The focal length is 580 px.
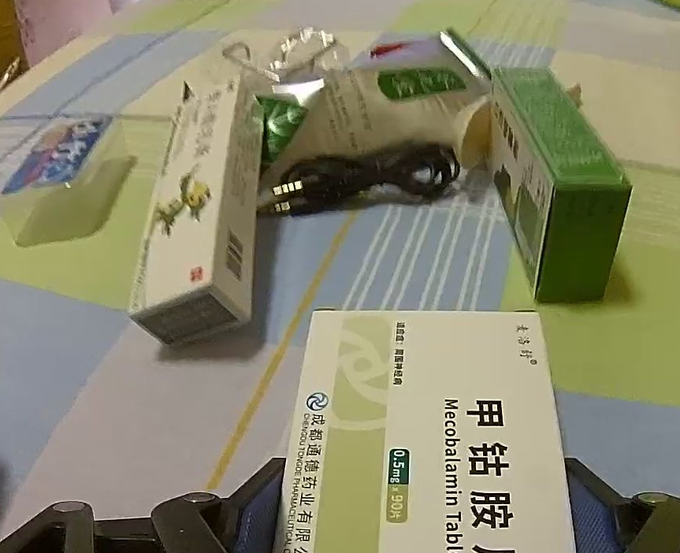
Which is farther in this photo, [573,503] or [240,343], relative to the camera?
[240,343]

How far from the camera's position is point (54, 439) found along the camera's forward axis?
190mm

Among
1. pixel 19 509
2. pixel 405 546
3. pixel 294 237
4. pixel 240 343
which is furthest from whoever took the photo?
pixel 294 237

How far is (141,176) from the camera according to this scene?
32.6cm

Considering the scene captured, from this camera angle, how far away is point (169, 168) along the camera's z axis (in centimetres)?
24.4

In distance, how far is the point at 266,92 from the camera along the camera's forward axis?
0.284 m

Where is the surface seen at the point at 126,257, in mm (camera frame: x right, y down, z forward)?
(-102, -10, 268)

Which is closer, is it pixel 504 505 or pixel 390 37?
pixel 504 505

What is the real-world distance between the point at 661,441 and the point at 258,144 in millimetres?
203

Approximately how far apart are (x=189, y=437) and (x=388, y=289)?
9.7cm

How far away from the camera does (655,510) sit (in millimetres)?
78

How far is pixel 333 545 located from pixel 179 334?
123 millimetres

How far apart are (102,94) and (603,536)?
464 mm

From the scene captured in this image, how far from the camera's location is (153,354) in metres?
0.218

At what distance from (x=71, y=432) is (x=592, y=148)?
217 mm

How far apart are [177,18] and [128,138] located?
0.276m

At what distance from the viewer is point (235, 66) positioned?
1.195 feet

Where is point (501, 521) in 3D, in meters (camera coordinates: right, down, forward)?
(0.032, 0.050, 0.109)

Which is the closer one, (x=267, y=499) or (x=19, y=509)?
(x=267, y=499)

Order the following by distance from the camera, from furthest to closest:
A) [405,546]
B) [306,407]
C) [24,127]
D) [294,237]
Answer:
[24,127] > [294,237] > [306,407] > [405,546]

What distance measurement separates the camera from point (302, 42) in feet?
1.270

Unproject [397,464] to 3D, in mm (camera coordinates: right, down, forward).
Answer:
(12, 41, 123)

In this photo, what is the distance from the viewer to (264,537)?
0.106 m
